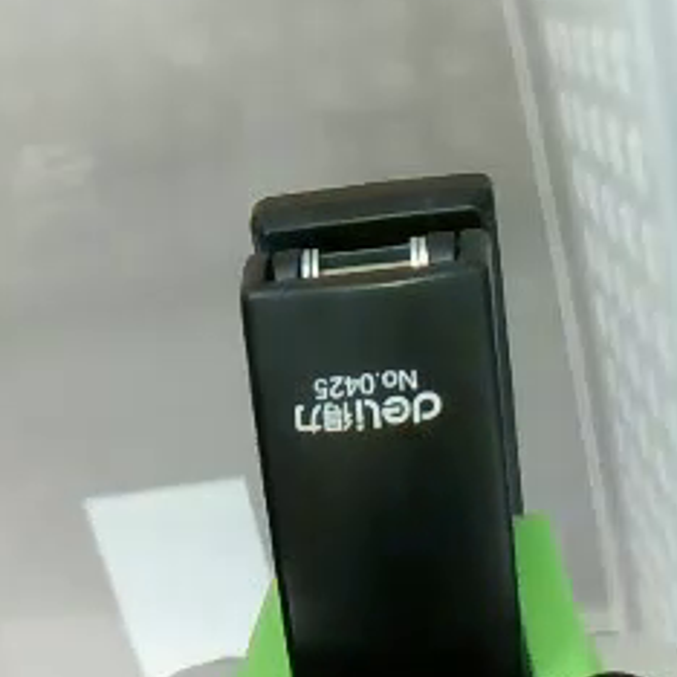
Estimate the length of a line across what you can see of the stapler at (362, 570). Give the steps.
Physical span ≈ 2.7 cm
Endpoints: (279, 578), (515, 556)
Apparent span = √((515 − 279)² + (578 − 556)²) = 237 px
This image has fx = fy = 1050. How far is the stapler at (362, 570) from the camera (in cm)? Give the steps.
Distance from the camera = focal length × physical span ÷ apparent span = 1050 × 2.7 ÷ 237 = 12.0 cm
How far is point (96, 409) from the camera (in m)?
0.21
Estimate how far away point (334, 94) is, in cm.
18.3
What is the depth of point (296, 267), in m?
0.12
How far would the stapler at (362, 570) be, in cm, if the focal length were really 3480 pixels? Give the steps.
Distance from the camera = focal length × physical span ÷ apparent span = 3480 × 2.7 ÷ 237 = 39.6 cm
